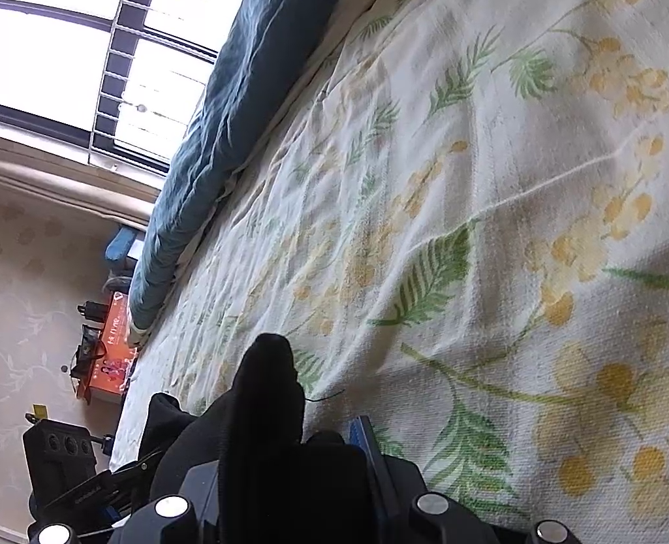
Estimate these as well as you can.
need distance the spot at pixel (209, 374) to the orange box located at (108, 349)

About 1.728 m

Please give distance of the spot at pixel (190, 61) from the spot at pixel (333, 22).

About 1.350 m

Estimate the distance from the camera to the spot at pixel (489, 15).

About 0.155 m

Quick one: depth of the orange box located at (108, 349)?

About 1.724 m

